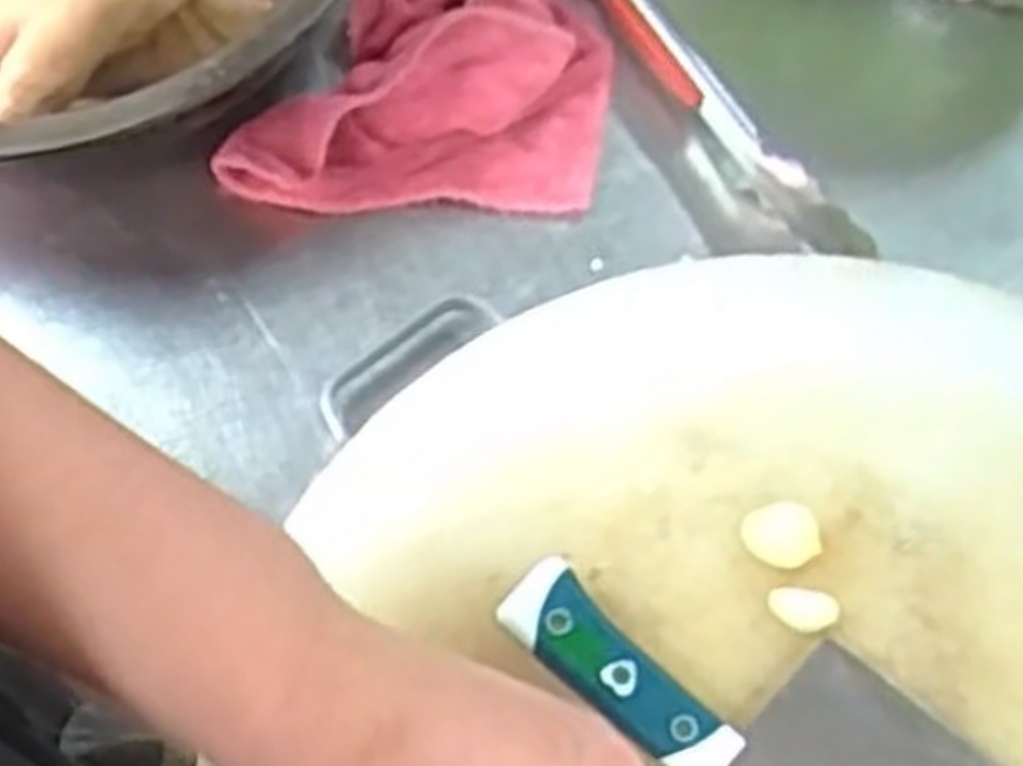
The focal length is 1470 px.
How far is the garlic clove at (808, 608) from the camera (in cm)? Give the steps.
Edges: (766, 603), (840, 615)
Real size: about 2.9 cm
Size in the image = sqrt((840 - 766)^2 + (615 - 603)^2) = 75 px
Depth = focal length * real size / size in the image = 1470 * 2.9 / 75 = 56.8 cm
